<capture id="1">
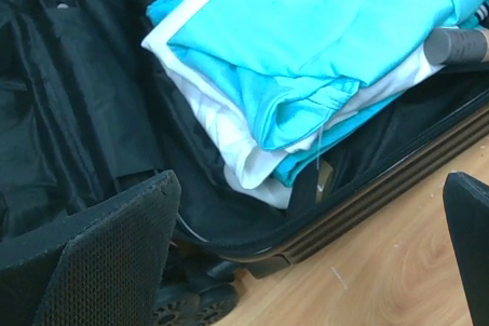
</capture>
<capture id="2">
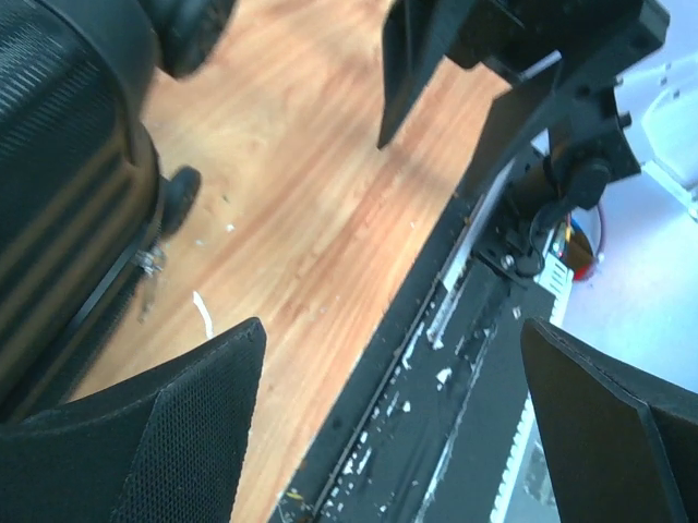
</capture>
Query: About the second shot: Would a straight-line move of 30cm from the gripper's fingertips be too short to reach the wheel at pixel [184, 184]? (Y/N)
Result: N
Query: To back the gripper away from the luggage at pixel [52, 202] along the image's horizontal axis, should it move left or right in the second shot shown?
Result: right
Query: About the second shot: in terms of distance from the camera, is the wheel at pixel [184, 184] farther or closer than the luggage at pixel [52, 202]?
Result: farther
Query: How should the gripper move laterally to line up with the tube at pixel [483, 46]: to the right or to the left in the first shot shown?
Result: right
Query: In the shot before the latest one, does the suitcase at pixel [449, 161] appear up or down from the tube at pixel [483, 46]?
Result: down
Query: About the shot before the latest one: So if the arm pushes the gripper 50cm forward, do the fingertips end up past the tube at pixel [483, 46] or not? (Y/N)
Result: Y
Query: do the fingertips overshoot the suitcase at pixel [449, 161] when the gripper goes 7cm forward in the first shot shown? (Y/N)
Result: N
